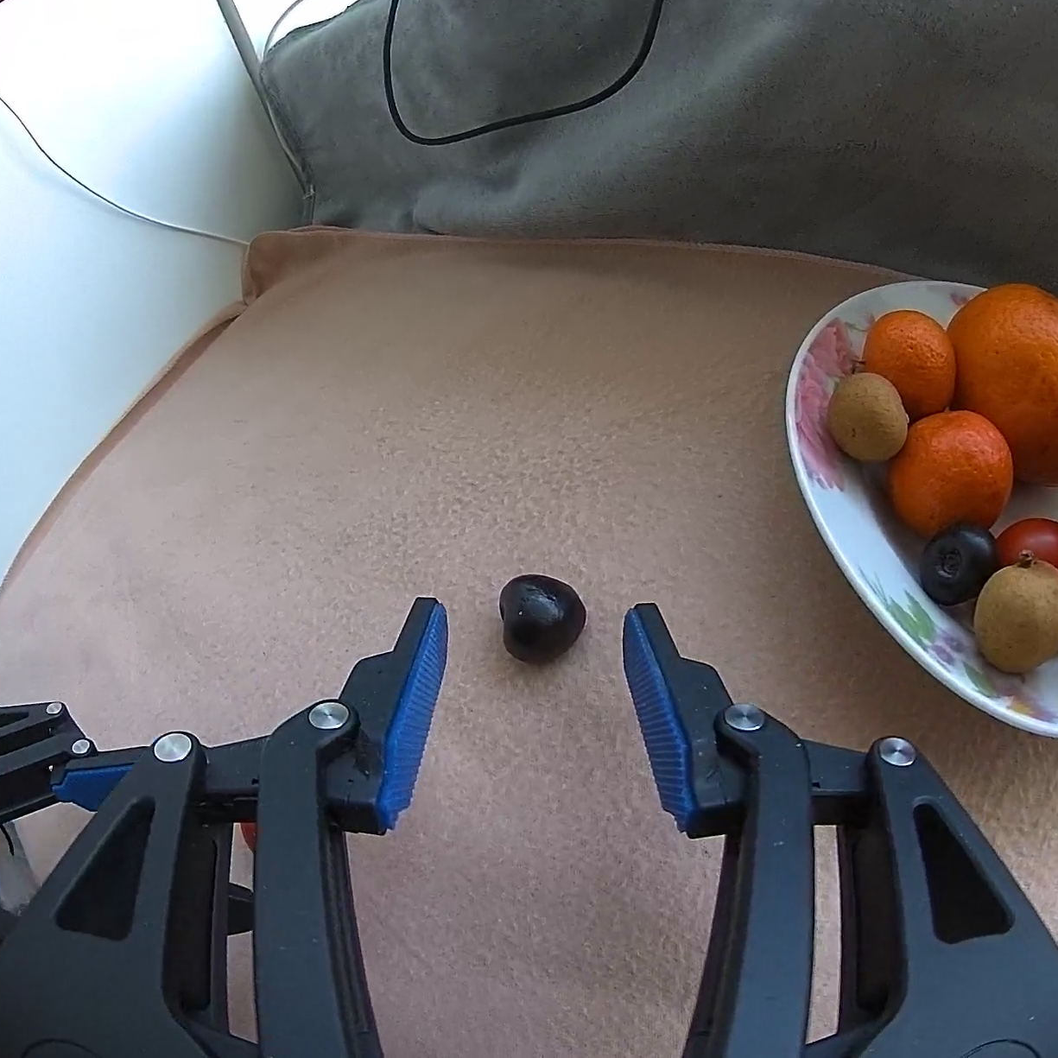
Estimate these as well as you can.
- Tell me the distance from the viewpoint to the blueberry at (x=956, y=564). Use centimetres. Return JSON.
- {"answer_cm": 9.9}
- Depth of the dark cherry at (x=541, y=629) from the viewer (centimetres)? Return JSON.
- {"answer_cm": 13.7}
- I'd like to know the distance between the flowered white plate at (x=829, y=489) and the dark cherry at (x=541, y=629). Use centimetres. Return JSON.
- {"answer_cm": 8.6}
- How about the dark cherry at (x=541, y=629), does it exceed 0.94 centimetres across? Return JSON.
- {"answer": true}
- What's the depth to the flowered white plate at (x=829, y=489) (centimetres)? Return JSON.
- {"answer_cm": 12.5}
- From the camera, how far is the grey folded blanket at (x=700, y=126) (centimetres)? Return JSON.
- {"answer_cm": 18.1}
